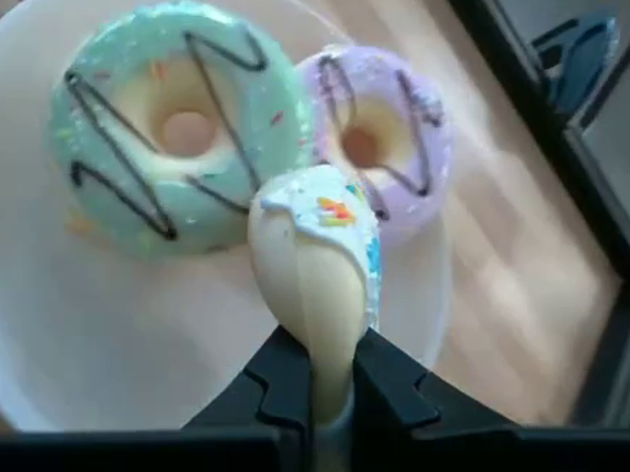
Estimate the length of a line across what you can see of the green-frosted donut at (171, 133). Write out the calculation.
Real size ≈ 7.7 cm
Opposite edges: (96, 224), (258, 29)
Size in the image = sqrt((258 - 96)^2 + (224 - 29)^2) = 254 px
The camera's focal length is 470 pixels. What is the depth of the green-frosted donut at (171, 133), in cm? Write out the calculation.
Distance from the camera = focal length * real size / size in the image = 470 * 7.7 / 254 = 14.2 cm
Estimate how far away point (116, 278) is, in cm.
15.5
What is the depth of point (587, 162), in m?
0.31
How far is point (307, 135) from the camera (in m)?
0.14
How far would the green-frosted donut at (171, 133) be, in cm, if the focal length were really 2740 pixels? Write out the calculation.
Distance from the camera = focal length * real size / size in the image = 2740 * 7.7 / 254 = 83.1 cm
